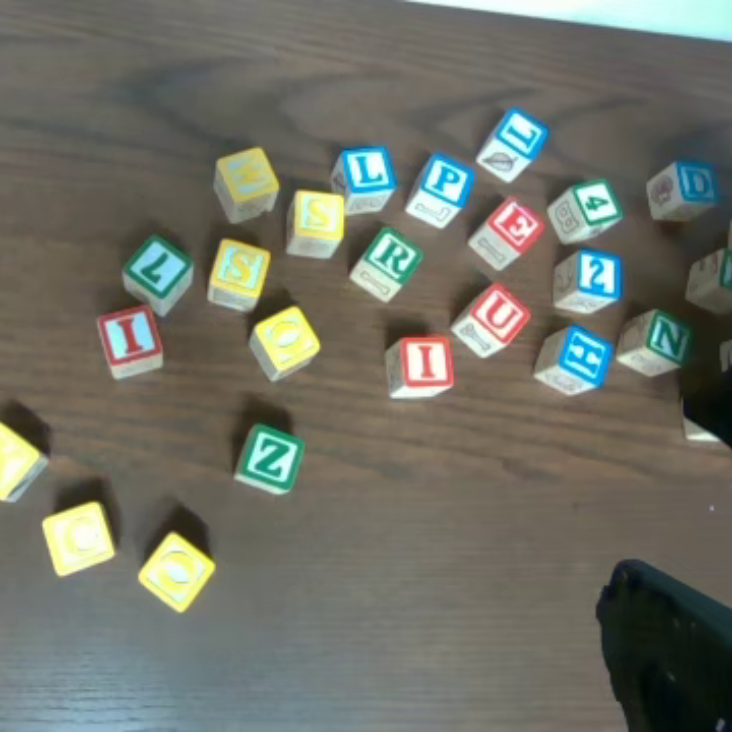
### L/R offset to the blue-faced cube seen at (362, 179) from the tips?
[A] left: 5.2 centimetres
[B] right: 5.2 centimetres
B

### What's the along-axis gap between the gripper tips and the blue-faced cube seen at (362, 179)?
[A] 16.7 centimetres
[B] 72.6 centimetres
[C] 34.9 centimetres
C

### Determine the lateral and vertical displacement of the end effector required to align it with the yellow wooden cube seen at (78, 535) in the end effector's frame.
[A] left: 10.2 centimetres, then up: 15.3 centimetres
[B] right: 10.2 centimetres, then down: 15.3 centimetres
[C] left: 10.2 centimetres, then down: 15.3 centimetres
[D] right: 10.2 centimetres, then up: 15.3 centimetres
C

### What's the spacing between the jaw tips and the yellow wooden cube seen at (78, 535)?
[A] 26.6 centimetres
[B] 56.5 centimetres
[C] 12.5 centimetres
A

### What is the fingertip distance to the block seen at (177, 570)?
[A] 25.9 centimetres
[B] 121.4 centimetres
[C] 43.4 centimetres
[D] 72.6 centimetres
A

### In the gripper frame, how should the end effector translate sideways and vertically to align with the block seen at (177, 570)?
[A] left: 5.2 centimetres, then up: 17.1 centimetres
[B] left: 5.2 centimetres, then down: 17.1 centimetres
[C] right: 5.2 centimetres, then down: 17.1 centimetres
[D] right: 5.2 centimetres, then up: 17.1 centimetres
B

